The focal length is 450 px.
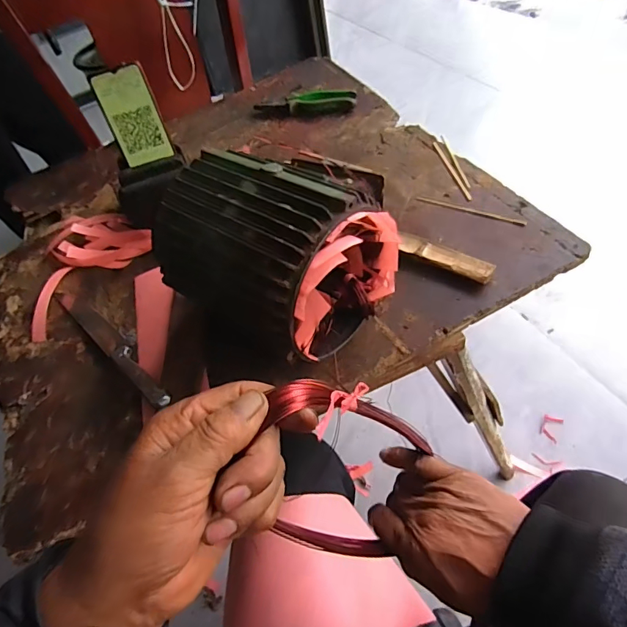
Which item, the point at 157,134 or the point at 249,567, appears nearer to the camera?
the point at 249,567

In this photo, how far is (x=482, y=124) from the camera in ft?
6.05

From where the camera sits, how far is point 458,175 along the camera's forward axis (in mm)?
668

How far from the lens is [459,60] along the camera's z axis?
2.29m

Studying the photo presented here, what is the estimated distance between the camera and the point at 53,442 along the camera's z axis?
1.690 ft

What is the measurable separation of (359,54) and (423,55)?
1.110 feet

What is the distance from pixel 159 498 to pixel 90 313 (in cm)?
48.9

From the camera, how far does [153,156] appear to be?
2.297 feet

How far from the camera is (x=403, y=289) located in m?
0.55

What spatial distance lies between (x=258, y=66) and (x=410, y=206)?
107.6 centimetres

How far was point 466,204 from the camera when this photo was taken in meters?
0.63

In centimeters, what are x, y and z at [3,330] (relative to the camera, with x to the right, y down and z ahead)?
(-43.9, 2.5, 63.5)

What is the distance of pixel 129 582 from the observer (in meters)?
0.21

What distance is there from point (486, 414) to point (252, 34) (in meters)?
1.29

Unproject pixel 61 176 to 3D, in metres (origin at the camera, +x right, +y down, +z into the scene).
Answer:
(-0.497, -0.270, 0.885)

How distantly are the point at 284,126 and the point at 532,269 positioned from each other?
0.52 metres

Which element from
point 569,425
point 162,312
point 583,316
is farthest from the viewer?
point 583,316

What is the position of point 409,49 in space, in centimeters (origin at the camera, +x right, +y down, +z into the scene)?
(51.3, -141.9, 241.0)

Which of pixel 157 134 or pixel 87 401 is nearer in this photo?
pixel 87 401

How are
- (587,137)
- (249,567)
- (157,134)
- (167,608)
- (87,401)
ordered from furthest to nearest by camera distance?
(587,137) → (157,134) → (87,401) → (249,567) → (167,608)

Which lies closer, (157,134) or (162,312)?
(162,312)

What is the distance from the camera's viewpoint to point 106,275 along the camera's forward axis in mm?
674

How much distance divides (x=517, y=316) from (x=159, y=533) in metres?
1.19
